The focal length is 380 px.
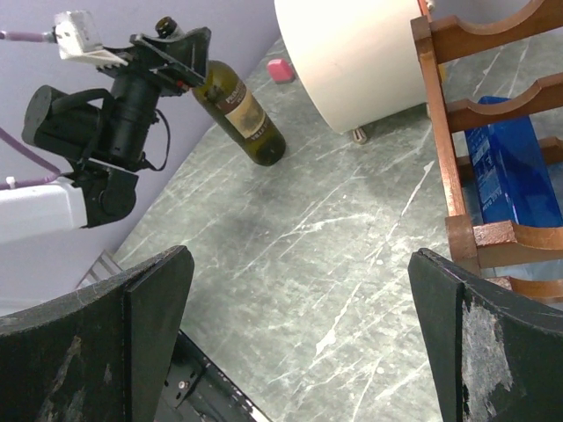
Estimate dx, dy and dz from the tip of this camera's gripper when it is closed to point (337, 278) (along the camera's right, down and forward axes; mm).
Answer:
(74, 79, 399)

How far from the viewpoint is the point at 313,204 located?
63.0 cm

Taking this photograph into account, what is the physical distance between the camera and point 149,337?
11.6cm

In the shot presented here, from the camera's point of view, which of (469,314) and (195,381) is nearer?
(469,314)

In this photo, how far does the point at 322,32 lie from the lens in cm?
46.2

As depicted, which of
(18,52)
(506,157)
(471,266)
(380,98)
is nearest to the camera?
(471,266)

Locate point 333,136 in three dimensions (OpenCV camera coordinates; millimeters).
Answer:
(95, -133, 677)

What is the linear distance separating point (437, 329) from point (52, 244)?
2.658ft

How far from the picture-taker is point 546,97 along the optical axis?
37.3 cm

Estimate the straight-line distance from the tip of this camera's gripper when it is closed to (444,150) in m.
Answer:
0.18

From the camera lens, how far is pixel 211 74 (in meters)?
0.57

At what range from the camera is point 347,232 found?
57.5 cm

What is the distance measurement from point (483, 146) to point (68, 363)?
476mm

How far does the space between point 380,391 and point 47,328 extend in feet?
1.49

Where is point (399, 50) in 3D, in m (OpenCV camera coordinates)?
(0.145, -0.196, 0.451)

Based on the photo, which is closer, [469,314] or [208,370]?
[469,314]

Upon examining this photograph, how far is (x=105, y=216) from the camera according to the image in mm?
486

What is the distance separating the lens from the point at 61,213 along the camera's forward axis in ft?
1.48

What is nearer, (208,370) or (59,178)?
(59,178)

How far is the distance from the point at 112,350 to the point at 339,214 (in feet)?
1.70

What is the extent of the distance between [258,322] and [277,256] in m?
0.11

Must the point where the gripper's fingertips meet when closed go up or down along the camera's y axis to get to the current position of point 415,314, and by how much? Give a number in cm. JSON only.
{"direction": "down", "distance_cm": 11.3}

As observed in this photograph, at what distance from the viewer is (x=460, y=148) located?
1.790 ft

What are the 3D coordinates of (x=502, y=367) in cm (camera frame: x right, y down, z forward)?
(4.5, 3.2, 7.3)

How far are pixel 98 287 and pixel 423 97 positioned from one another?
20.41 inches

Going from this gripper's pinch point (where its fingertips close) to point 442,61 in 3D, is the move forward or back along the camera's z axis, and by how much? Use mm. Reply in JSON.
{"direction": "forward", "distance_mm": 194}

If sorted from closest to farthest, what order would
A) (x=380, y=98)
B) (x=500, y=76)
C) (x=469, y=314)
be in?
(x=469, y=314) → (x=380, y=98) → (x=500, y=76)
